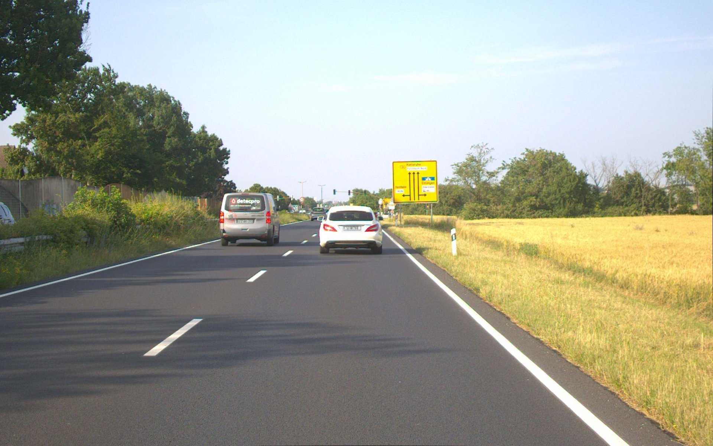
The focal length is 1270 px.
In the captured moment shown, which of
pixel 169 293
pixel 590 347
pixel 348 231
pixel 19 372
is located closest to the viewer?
pixel 19 372

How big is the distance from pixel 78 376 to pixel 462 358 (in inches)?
147

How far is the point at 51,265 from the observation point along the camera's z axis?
2615cm

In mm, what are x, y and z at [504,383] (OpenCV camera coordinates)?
(1285, 1397, 10844)

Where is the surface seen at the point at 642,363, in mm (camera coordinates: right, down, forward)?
(2639, 1316, 11658)

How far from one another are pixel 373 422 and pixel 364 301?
1081 centimetres

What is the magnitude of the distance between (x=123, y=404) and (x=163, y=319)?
22.5ft

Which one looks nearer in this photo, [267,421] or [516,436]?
[516,436]

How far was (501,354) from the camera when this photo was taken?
12.8m

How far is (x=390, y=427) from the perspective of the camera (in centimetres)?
858

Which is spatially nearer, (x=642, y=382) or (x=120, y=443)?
(x=120, y=443)

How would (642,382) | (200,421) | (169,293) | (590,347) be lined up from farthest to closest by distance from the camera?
(169,293) > (590,347) > (642,382) > (200,421)

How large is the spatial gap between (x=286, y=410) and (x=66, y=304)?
10155 millimetres

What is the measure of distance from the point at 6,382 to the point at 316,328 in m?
5.42

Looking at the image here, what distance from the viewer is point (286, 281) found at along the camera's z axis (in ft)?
80.2

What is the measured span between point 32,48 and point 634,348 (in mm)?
65057

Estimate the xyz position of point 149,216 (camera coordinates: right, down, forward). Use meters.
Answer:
(-7.27, -0.08, 45.21)

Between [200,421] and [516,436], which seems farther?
[200,421]

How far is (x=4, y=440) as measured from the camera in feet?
27.0

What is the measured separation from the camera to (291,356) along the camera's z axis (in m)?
12.7

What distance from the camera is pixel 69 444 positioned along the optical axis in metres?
8.03

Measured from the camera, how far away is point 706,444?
26.1ft

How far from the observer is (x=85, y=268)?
28.5 metres
